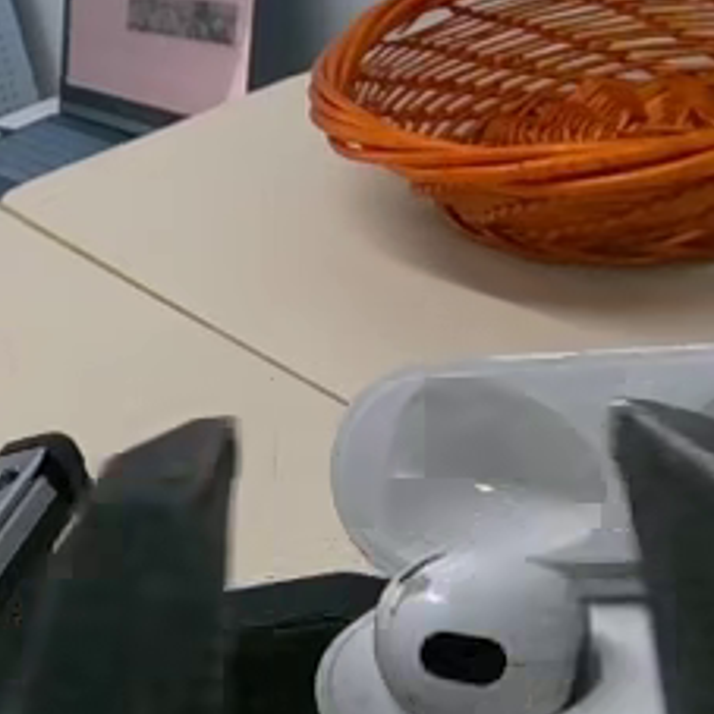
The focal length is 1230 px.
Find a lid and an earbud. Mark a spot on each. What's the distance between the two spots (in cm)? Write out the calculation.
Lid: pixel (482, 451), depth ~ 12.5 cm
Earbud: pixel (482, 633), depth ~ 10.9 cm
Difference in the image plane ~ 1.5 cm
Depth difference = 12.5 - 10.9 = 1.6 cm
Distance = sqrt(difference in the image plane**2 + depth difference**2) = sqrt(1.5**2 + 1.6**2) = 2.2 cm
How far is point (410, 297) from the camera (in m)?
0.517
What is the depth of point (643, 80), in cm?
63.8
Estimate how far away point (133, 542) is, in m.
0.073
